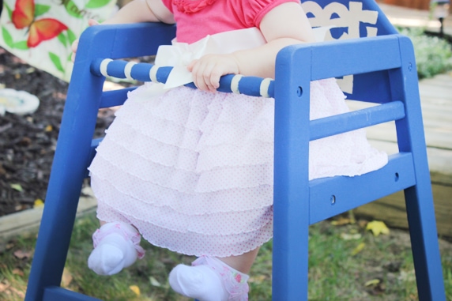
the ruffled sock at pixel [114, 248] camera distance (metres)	1.51
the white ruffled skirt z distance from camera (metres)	1.49
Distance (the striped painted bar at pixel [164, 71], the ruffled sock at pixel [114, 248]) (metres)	0.26
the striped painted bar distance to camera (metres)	1.51
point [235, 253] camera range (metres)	1.49
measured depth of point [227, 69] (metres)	1.46
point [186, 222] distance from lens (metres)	1.51
